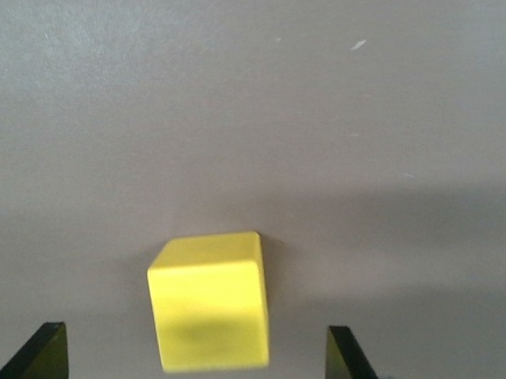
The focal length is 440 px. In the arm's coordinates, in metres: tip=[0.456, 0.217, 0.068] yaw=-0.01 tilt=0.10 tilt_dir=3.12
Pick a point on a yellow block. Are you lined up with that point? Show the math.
Yellow block: at (210, 300)
Where the gripper would land: (210, 307)
Offset right in the image ≈ 0.000 m
Offset up in the image ≈ 0.003 m
Image right, in the arm's axes = (cos(yaw), sin(yaw)) = (cos(-0.01), sin(-0.01)) = (1.000, -0.010)
Image up, in the arm's axes = (-sin(yaw), cos(yaw)) = (0.010, 1.000)
Move = offset right × image right + offset up × image up = 0.000 × (1.000, -0.010) + 0.003 × (0.010, 1.000) = (0.000, 0.003) m
Goal = tip + move = (0.456, 0.217) + (0.000, 0.003) = (0.456, 0.220) m
Length of the move = √(0.000² + 0.003²) = 0.003 m
Lined up (within 0.02 m)? 0.003 < 0.02, so yes
